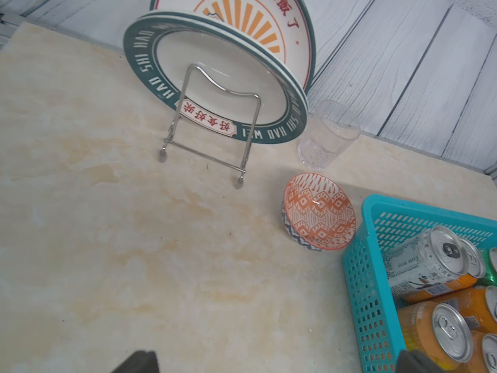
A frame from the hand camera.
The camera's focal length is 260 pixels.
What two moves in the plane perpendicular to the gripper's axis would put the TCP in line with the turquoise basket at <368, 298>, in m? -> 0.123 right and 0.150 down
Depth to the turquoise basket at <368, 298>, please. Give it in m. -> 0.321
